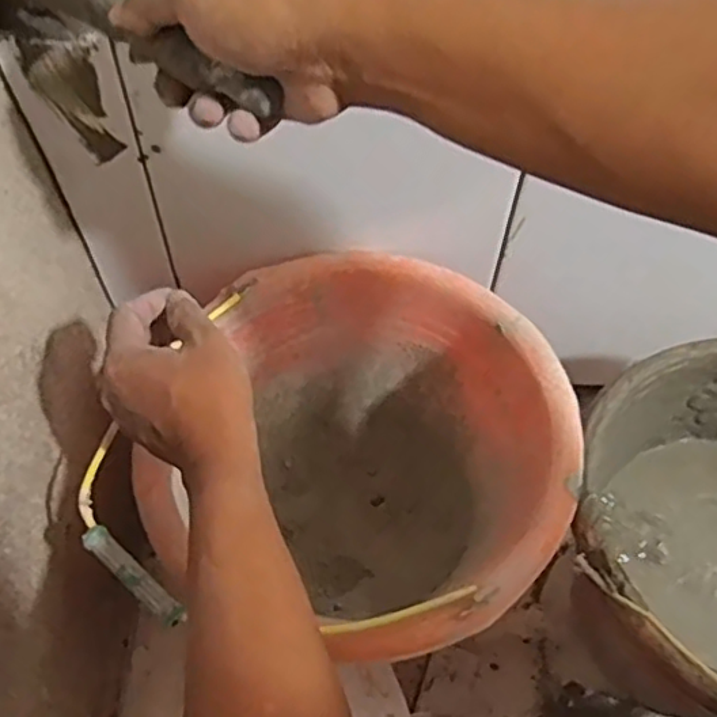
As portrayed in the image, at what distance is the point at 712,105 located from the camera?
10.51 inches

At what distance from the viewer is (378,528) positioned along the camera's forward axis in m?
0.64

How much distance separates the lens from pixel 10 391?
0.46 metres

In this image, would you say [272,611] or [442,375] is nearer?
[272,611]

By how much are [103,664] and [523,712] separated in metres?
0.34

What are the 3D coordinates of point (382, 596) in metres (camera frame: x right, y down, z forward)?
(0.019, 0.192, 0.595)

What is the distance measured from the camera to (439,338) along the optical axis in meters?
0.60

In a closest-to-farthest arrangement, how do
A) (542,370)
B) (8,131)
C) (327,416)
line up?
1. (8,131)
2. (542,370)
3. (327,416)

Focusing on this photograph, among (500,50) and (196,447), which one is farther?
(196,447)

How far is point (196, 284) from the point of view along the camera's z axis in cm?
62.1

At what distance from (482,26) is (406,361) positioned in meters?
0.37

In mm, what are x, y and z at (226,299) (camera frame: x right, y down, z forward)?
(-94, -40, 548)

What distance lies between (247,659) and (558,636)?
40.6cm

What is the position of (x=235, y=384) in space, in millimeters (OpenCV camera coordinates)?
(-66, 15, 410)

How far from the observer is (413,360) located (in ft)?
2.08

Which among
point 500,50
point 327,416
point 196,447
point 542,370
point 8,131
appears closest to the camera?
point 500,50

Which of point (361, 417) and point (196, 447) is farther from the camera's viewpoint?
point (361, 417)

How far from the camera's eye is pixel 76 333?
566mm

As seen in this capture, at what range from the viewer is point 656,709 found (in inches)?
23.29

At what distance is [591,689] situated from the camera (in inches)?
23.69

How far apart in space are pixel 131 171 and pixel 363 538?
33.7 cm

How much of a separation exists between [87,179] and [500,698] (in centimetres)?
50.2

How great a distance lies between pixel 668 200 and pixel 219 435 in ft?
0.76
